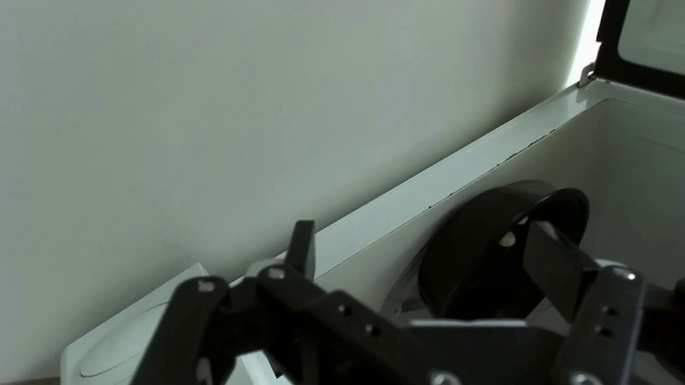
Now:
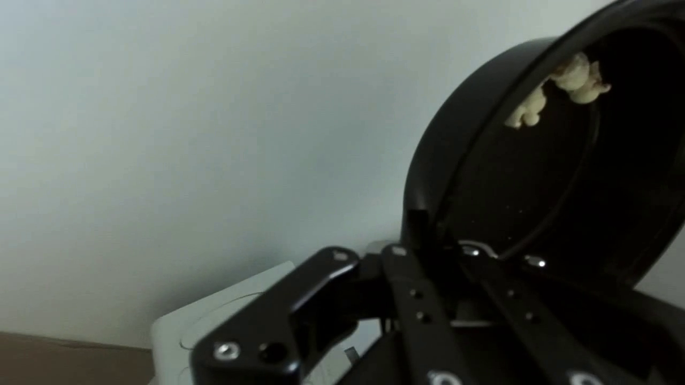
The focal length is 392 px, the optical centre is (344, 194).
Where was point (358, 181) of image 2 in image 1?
[254, 164]
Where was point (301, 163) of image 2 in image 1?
[171, 160]
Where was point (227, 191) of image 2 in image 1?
[93, 207]
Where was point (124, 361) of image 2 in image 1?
out of view
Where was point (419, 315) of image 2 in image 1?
on the gripper
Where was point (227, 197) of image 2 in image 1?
[97, 213]
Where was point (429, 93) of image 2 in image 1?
[303, 52]
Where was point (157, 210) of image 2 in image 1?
[16, 243]
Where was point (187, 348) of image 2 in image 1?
[86, 376]
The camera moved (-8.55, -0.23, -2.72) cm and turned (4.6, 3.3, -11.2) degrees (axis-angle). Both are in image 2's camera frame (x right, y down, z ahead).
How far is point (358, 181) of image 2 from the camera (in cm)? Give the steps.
Match in image 1: (254, 164)
Lens distortion: small
With the camera's turn undone = (254, 164) rotated by (-4.6, -3.3, 11.2) degrees = (235, 176)
Parallax in x = 235 − 358 = -123 px
Pixels from centre = 235 − 344 = -109 px
Depth = (focal length × move right − pixels from centre × move ahead) / parallax = (392 × (-8.55) − (-109) × (-2.72)) / (-123) = (-3351.6 − 296.48) / (-123) = -3648.08 / (-123) = 29.7 cm
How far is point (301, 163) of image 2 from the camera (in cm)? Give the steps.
Match in image 1: (171, 160)
Lens distortion: small
With the camera's turn undone = (171, 160) rotated by (-4.6, -3.3, 11.2) degrees = (152, 155)
Parallax in x = 152 − 301 = -149 px
Pixels from centre = 152 − 344 = -192 px
Depth = (focal length × move right − pixels from centre × move ahead) / parallax = (392 × (-8.55) − (-192) × (-2.72)) / (-149) = (-3351.6 − 522.24) / (-149) = -3873.84 / (-149) = 26.0 cm
